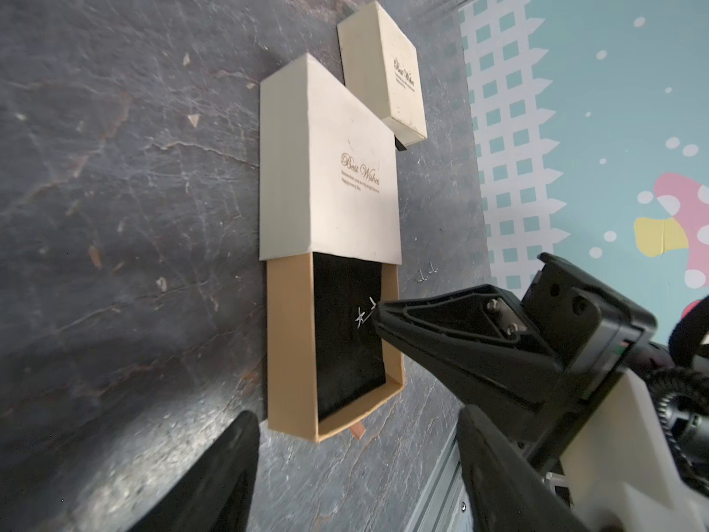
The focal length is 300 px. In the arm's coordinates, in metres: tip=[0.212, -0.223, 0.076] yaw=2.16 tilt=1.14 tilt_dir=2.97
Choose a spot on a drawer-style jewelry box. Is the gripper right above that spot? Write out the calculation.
Drawer-style jewelry box: at (327, 156)
Where the gripper would land: (233, 403)
Offset right in the image ≈ 0.016 m
Offset up in the image ≈ 0.108 m
Image right, in the arm's axes = (cos(yaw), sin(yaw)) = (cos(2.16), sin(2.16)) = (-0.556, 0.831)
Image up, in the arm's axes = (-sin(yaw), cos(yaw)) = (-0.831, -0.556)
Move = offset right × image right + offset up × image up = 0.016 × (-0.556, 0.831) + 0.108 × (-0.831, -0.556) = (-0.099, -0.047) m
New position = tip + move = (0.212, -0.223) + (-0.099, -0.047) = (0.113, -0.270) m
Distance to move = √((-0.099)² + (-0.047)²) = 0.110 m
Lined up (within 0.02 m)? 0.110 ≥ 0.02, so no
